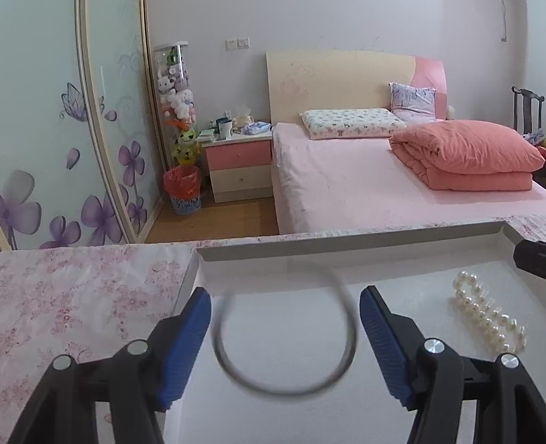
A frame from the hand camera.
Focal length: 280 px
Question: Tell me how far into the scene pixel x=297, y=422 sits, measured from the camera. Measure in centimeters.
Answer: Roughly 13.3 cm

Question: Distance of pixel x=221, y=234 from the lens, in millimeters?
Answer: Roughly 1645 mm

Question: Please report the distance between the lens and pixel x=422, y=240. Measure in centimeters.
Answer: Roughly 23.7 cm

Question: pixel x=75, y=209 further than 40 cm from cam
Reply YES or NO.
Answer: YES

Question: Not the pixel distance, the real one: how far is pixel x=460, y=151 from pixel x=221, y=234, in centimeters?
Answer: Roughly 132.8 cm

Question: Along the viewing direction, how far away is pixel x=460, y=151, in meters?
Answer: Roughly 0.907 m

